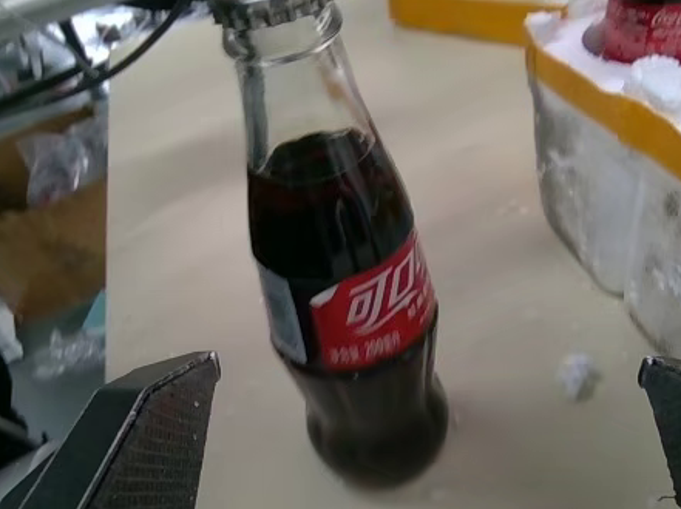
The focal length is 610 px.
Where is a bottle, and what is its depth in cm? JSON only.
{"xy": [334, 238], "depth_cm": 16.1}
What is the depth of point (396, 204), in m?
0.17
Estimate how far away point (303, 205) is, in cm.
15.8
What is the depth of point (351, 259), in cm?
16.4
